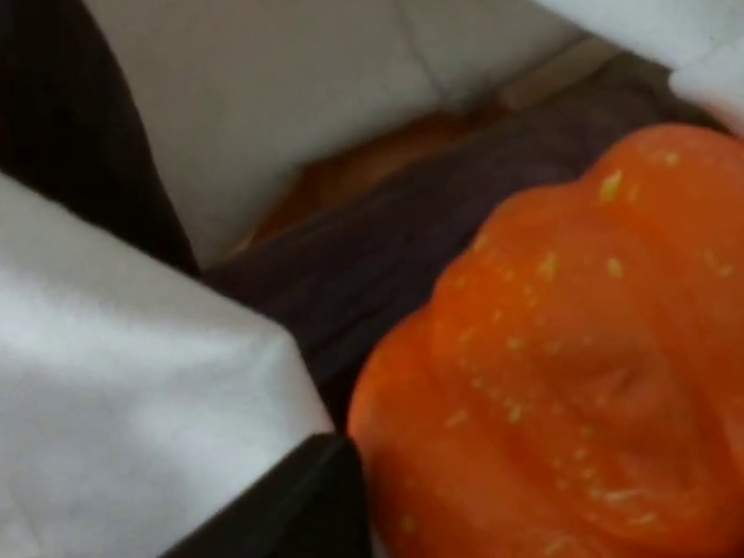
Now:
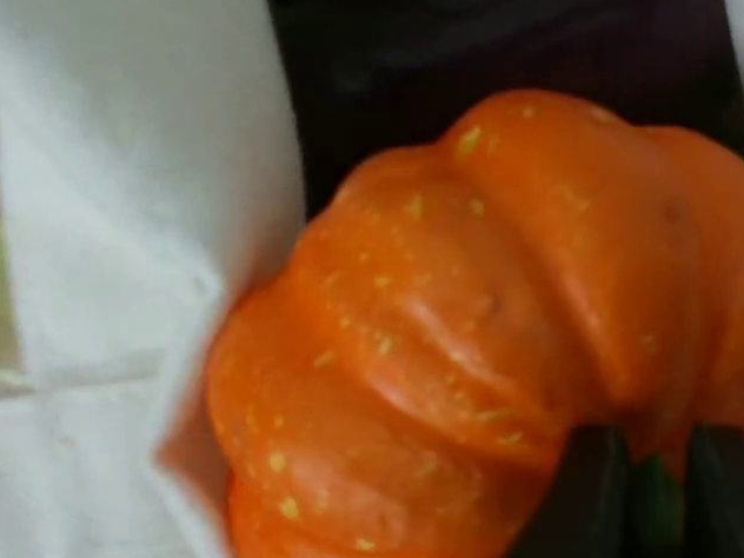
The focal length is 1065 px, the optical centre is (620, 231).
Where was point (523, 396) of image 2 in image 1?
moved
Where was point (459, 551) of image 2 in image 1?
moved
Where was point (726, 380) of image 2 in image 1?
moved
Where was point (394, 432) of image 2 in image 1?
moved
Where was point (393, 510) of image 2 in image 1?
moved
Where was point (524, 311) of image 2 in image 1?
moved
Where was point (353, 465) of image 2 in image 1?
moved
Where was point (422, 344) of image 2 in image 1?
moved
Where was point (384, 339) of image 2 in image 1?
moved
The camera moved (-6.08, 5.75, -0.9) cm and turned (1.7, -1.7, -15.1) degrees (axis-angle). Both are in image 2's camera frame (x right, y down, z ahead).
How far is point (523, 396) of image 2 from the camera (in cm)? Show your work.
Match in image 1: it moved, so can't triangulate
Depth ≈ 11.2 cm
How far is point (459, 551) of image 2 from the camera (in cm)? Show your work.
Match in image 1: it moved, so can't triangulate
Depth ≈ 11.3 cm
